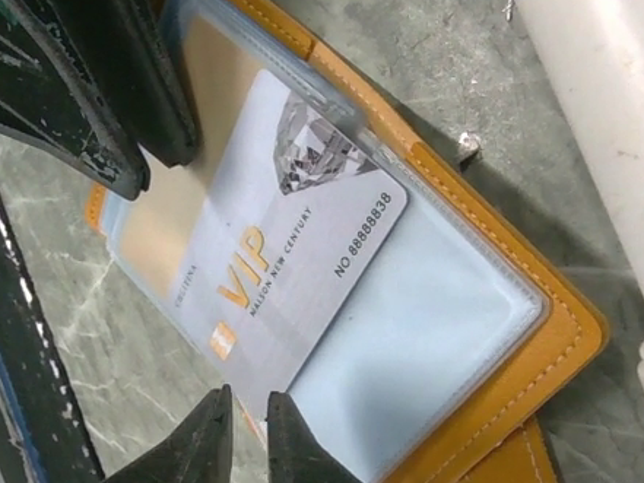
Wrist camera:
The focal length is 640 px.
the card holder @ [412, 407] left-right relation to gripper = Right.
